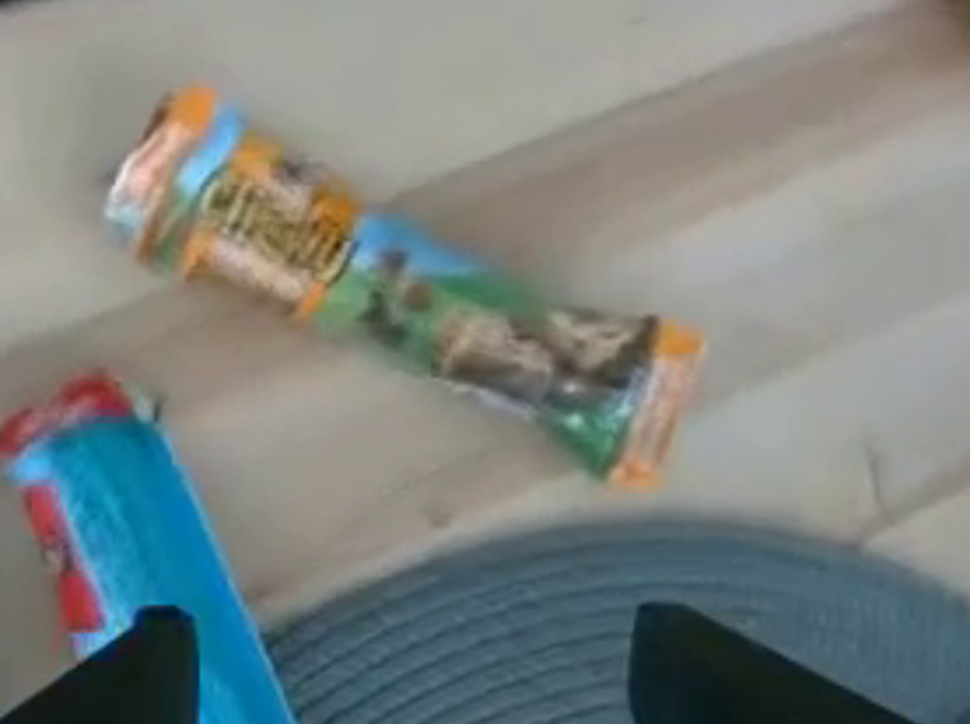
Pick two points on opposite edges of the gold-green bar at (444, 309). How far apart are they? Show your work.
Actual span ~ 13.2 cm
Edge pixels: (131, 153), (676, 425)
Span in pixels = sqrt((676 - 131)**2 + (425 - 153)**2) = 609 px
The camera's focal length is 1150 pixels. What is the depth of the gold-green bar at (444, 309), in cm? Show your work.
Distance from the camera = focal length * actual span / span in pixels = 1150 * 13.2 / 609 = 24.9 cm
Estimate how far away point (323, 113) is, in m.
0.258
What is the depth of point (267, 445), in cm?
24.7
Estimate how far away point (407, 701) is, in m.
0.248
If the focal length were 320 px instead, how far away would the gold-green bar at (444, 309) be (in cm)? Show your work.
Distance from the camera = focal length * actual span / span in pixels = 320 * 13.2 / 609 = 6.9 cm
